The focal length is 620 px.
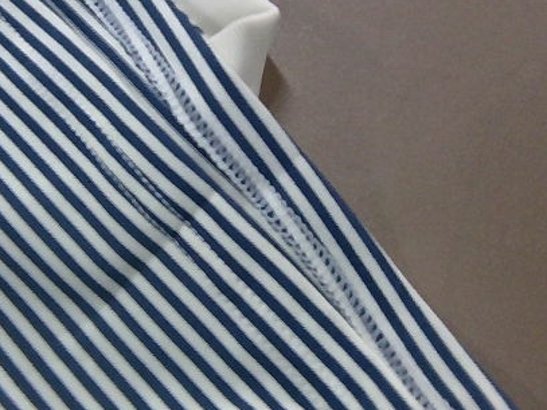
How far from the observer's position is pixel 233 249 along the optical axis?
0.17 m

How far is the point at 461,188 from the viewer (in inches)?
7.27

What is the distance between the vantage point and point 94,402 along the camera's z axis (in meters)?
0.16

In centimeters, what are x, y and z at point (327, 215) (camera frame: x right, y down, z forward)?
(1.5, 0.3, 17.2)

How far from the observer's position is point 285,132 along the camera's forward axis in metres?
0.17

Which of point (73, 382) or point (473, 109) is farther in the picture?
point (473, 109)

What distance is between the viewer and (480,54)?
0.20 m

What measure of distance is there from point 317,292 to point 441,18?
9.8cm

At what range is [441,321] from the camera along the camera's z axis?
0.17m

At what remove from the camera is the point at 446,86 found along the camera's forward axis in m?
0.19

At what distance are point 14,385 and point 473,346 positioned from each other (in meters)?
0.12

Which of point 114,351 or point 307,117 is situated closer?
point 114,351

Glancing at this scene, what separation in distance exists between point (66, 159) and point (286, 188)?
6.5cm

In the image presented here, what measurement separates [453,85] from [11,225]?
137mm

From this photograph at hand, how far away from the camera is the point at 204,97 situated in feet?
0.57

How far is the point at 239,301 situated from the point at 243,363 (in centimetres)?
1.6

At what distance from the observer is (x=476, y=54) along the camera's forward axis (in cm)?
19.8

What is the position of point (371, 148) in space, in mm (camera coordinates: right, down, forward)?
(29, -17, 188)

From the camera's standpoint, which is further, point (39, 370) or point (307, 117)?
point (307, 117)

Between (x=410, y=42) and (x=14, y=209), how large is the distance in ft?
0.43

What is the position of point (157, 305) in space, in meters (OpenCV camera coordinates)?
(-0.031, 0.027, 0.168)
